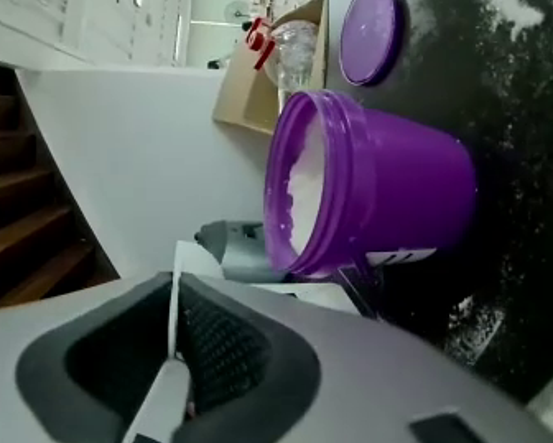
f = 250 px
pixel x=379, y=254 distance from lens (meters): 0.207
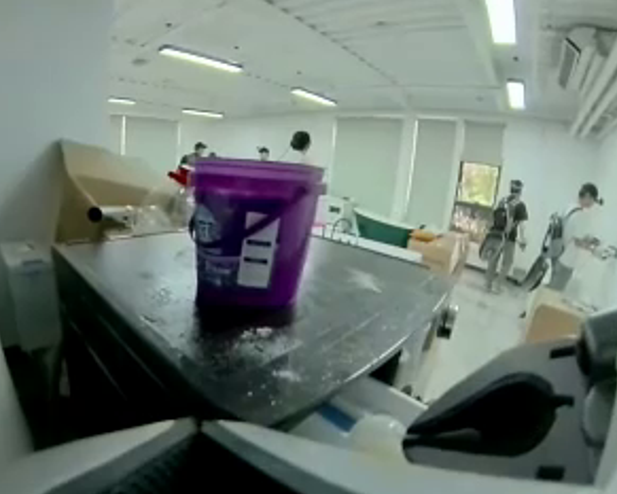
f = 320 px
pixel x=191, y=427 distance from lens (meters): 0.090
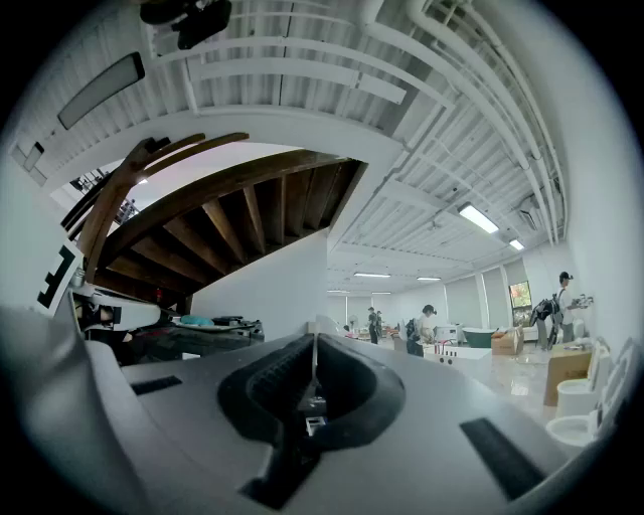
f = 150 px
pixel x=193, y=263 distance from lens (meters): 1.315
